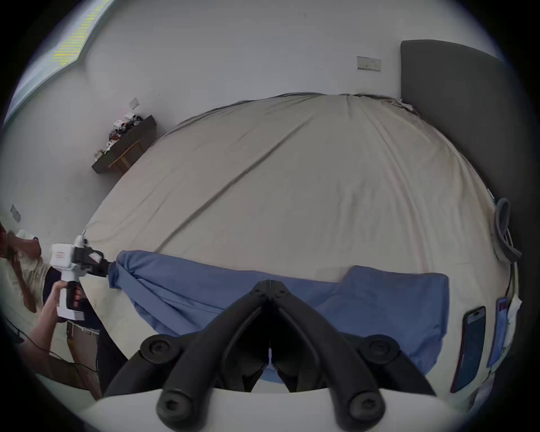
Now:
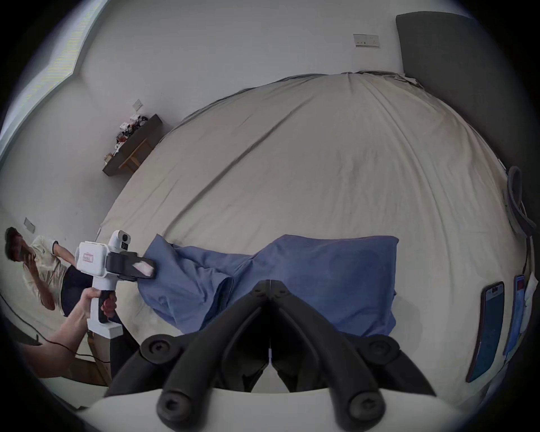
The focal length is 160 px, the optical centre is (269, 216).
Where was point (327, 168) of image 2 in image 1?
[326, 198]
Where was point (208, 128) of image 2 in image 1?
[204, 139]
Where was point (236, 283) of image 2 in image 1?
hidden
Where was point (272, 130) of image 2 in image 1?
[271, 151]
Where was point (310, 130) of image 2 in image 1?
[310, 155]
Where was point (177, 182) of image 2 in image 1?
[170, 194]
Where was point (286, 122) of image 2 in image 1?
[286, 143]
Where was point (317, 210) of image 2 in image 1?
[317, 241]
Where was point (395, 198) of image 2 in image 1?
[389, 232]
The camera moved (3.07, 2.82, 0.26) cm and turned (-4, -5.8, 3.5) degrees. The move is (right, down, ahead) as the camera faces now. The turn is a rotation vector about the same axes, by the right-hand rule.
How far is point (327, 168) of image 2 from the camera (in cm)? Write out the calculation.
Same point in image 1: (326, 198)
Lens distortion: small
With the camera's turn undone = (326, 198) rotated by (4, 5.8, -3.5) degrees = (344, 181)
Shift in x = 344 - 327 = 17 px
Pixels from centre = 344 - 269 = 75 px
Depth = (focal length * move right - pixels from centre * move ahead) / shift = (160 * 3.07 - 75 * 0.26) / 17 = (491.2 - 19.5) / 17 = 471.7 / 17 = 27.7 cm
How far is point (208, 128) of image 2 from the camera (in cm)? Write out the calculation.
Same point in image 1: (204, 139)
Lens distortion: too large to triangulate
Estimated depth ~ 67.6 cm
